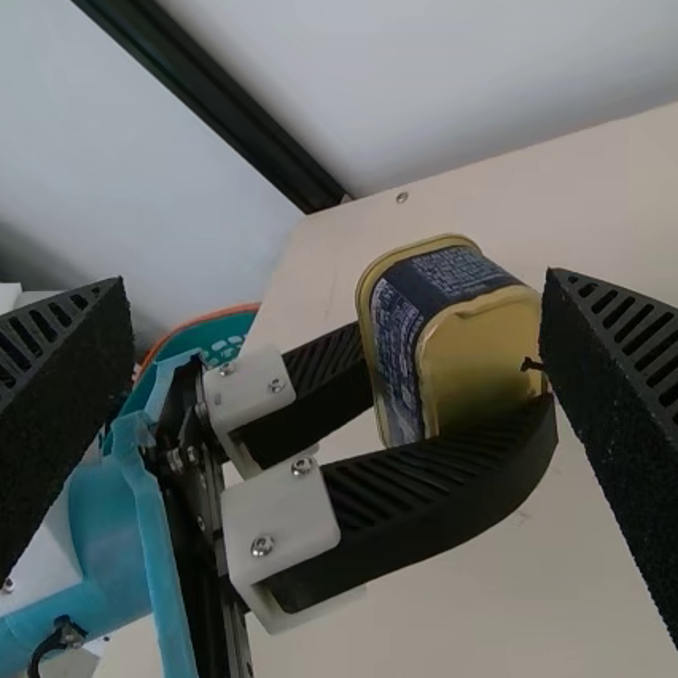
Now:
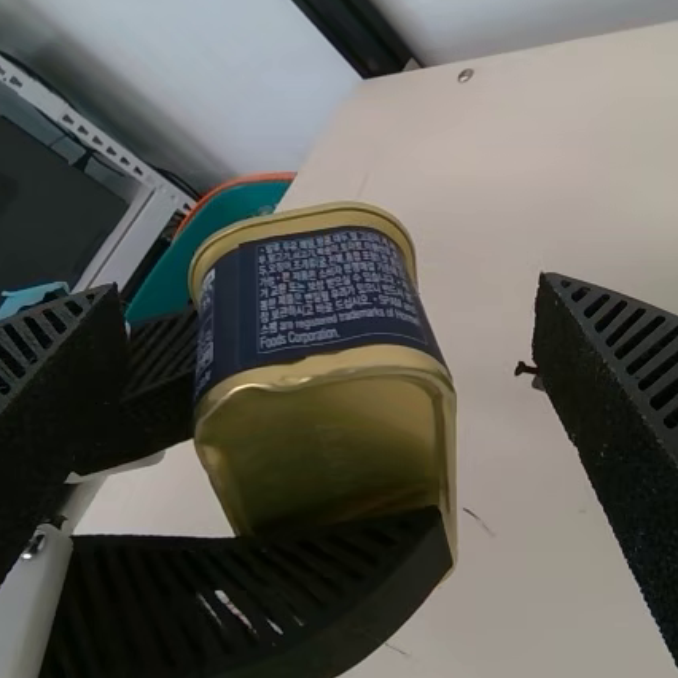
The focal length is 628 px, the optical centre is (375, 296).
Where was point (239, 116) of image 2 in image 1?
[174, 268]
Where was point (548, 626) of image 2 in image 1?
[598, 564]
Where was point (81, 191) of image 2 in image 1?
hidden
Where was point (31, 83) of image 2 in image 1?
out of view
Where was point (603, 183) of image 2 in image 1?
[539, 251]
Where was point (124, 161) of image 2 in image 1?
hidden
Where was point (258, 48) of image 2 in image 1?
[199, 203]
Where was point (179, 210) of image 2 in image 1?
hidden
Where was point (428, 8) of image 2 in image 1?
[358, 151]
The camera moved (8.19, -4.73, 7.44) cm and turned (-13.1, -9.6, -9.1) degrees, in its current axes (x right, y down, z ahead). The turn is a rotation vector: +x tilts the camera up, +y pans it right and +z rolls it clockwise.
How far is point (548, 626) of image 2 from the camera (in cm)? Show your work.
Match in image 1: (598, 564)
Lens distortion: small
With the camera's turn undone = (598, 564) rotated by (13.1, 9.6, 9.1) degrees = (667, 458)
Parallax in y = 458 - 626 = -168 px
Pixels from centre = 458 - 296 = 162 px
Depth = (focal length · move down - pixels from centre · move ahead) / parallax = (628 · (-4.73) - 162 · 7.44) / (-168) = (-2970.44 - 1205.28) / (-168) = -4175.72 / (-168) = 24.9 cm
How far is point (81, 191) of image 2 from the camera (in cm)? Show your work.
Match in image 1: hidden, so can't triangulate
Depth ≈ 115.4 cm
